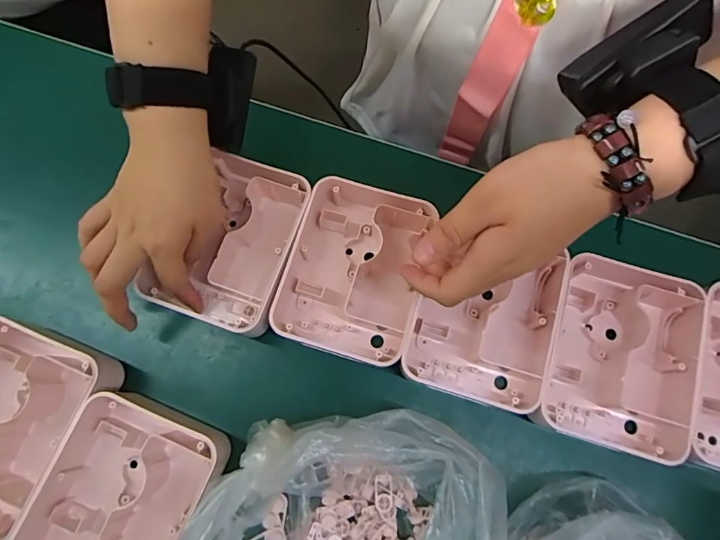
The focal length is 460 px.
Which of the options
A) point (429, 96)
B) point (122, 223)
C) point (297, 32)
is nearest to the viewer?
point (122, 223)

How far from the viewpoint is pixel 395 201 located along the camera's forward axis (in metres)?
0.355

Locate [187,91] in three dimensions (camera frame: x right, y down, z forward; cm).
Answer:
(-11.0, -11.4, 29.3)

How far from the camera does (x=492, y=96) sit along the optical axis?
33.2 cm

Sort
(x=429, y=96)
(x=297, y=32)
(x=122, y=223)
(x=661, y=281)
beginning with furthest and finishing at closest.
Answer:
(x=297, y=32), (x=429, y=96), (x=661, y=281), (x=122, y=223)

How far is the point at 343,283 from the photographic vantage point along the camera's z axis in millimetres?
363

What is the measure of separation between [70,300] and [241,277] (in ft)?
0.458

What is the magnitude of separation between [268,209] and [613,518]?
324 mm

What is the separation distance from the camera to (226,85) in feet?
1.020

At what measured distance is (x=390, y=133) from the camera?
0.448m

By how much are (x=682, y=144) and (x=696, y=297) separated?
0.171 metres

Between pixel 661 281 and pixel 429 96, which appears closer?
pixel 661 281

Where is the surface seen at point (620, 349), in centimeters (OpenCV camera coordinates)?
(19.6, 6.0, 34.4)

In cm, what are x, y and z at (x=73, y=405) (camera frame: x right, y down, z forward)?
(-21.5, 10.2, 34.4)

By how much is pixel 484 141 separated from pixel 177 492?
0.368m

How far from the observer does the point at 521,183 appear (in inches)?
9.07

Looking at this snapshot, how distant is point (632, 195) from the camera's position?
0.214 meters

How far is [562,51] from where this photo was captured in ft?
0.943

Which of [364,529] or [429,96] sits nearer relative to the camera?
[364,529]

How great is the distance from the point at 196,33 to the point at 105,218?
0.452ft

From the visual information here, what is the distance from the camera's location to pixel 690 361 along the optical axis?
1.041ft

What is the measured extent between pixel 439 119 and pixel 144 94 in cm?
24.3

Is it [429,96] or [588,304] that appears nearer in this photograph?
[588,304]
